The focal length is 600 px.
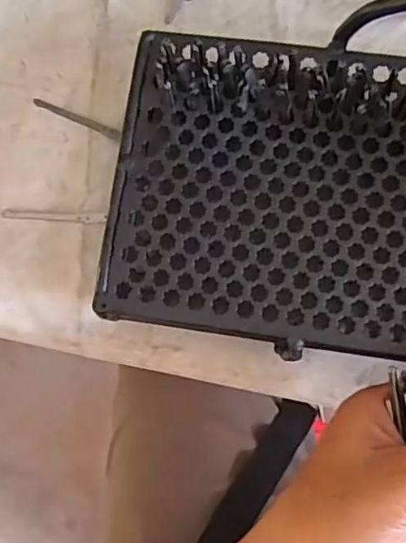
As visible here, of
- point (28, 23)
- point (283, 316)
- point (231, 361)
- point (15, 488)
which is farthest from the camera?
point (15, 488)

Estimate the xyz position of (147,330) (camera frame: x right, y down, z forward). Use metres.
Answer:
(-0.032, 0.034, 0.345)

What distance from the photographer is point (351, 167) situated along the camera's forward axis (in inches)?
11.41

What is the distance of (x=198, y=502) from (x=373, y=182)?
234 millimetres

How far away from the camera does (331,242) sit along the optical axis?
0.283 metres

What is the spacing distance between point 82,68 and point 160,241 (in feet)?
0.480

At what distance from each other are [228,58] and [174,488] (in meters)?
0.265

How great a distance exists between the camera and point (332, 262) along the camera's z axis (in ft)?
0.924

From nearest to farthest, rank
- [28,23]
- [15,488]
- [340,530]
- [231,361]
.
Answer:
[340,530] < [231,361] < [28,23] < [15,488]

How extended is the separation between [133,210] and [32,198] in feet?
0.336

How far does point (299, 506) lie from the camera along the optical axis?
0.227m

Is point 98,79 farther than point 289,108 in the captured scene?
Yes

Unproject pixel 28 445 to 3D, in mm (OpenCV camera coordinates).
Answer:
(-281, 280, 959)

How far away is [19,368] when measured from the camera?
97.0 cm

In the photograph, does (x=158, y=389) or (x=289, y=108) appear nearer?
(x=289, y=108)

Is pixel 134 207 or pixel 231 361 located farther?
pixel 231 361

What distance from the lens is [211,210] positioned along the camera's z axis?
11.36 inches

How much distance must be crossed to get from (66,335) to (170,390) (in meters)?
0.099

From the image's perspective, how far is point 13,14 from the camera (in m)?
0.385

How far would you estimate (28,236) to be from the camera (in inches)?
14.24

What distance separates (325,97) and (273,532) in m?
0.198

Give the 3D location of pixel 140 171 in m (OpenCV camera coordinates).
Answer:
(-0.030, -0.048, 0.293)

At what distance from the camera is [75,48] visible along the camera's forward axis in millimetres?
372
